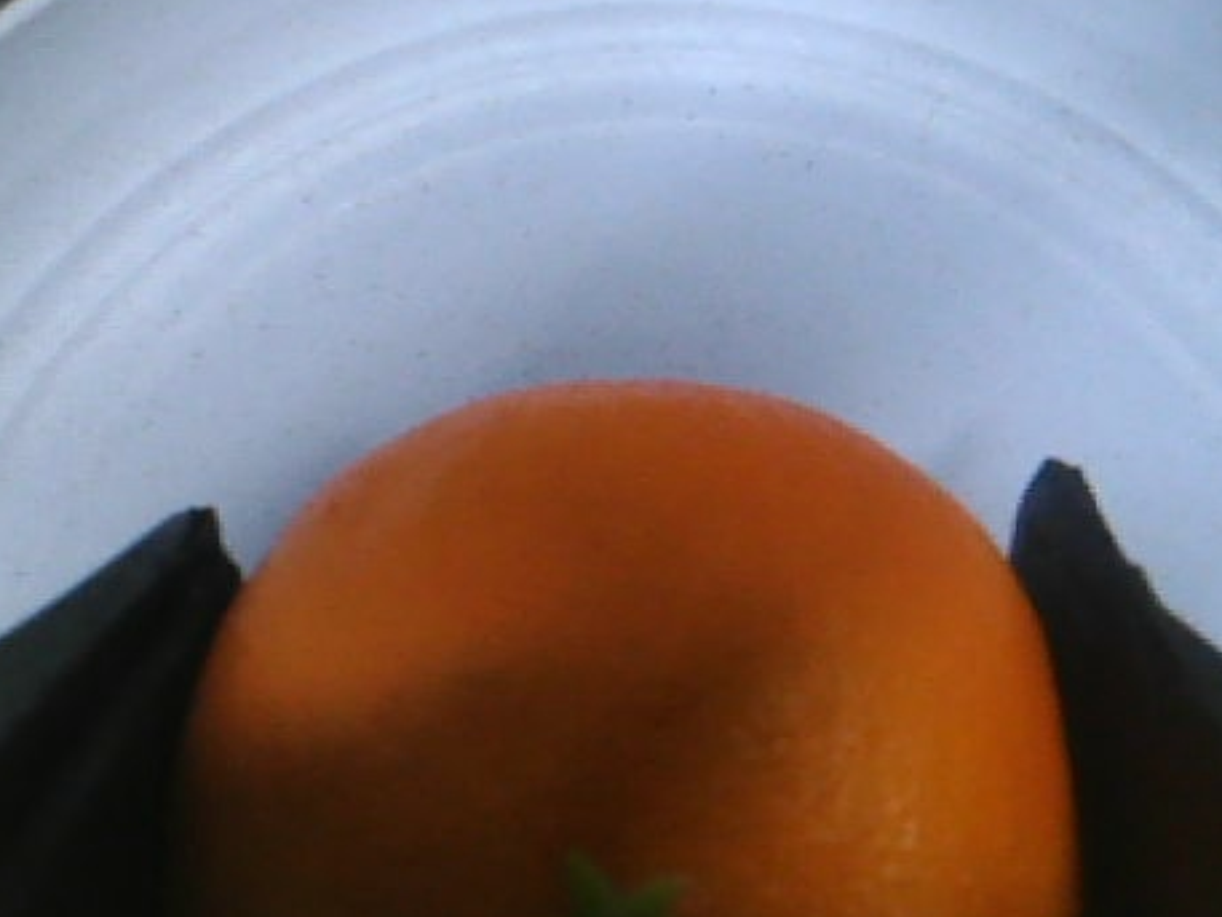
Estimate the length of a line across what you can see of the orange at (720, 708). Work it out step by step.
Actual size ≈ 6.2 cm
Edge pixels: (196, 708), (1057, 708)
Apparent size = 1057 - 196 = 861 px
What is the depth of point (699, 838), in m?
0.08
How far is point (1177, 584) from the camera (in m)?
0.16
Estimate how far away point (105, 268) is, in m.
0.16
